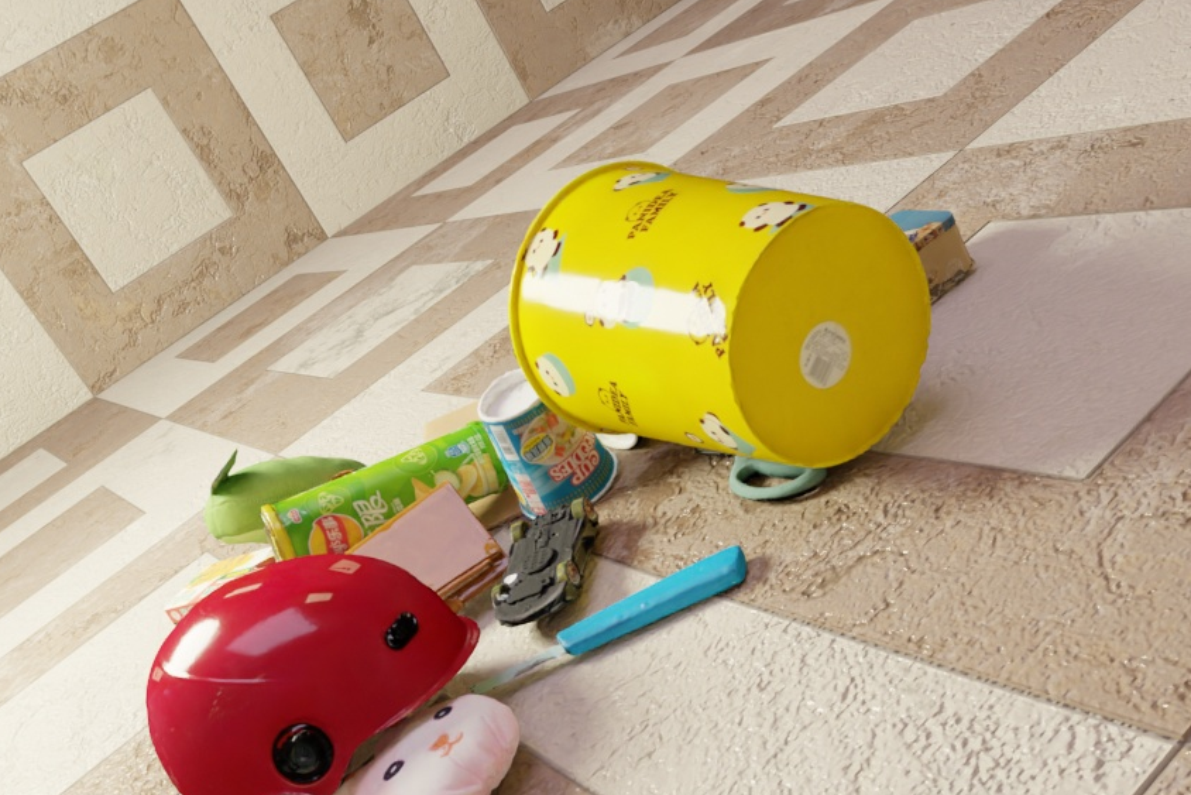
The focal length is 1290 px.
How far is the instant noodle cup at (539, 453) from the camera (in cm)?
112.0
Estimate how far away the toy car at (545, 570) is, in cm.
100.5
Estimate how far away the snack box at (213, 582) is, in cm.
134.7
